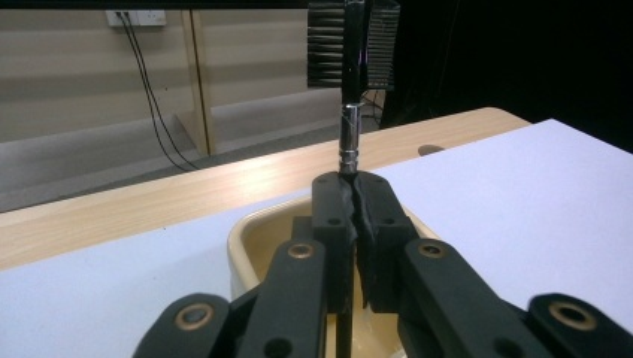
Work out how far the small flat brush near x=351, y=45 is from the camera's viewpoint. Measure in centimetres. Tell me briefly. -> The estimated depth of the small flat brush near x=351, y=45 from the camera is 9.5 centimetres.
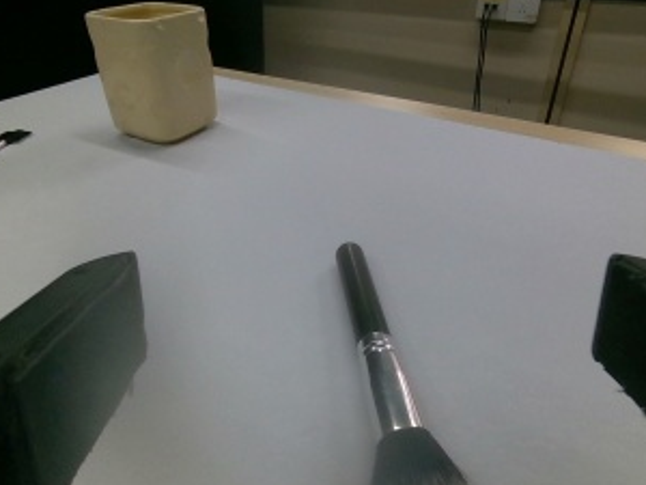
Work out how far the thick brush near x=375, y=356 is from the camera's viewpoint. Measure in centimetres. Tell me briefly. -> The estimated depth of the thick brush near x=375, y=356 from the camera is 20.1 centimetres.
